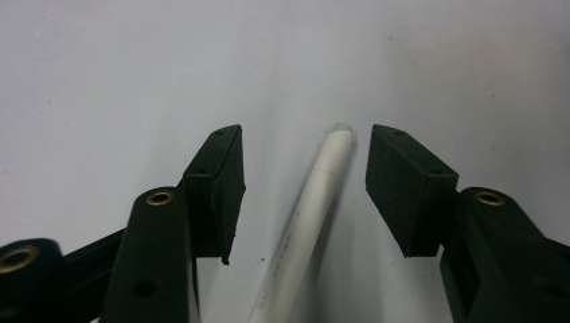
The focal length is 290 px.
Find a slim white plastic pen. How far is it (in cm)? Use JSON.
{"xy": [289, 264], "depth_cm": 11.2}
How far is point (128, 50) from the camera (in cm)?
19.4
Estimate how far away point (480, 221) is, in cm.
6.5
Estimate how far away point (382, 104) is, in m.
0.16
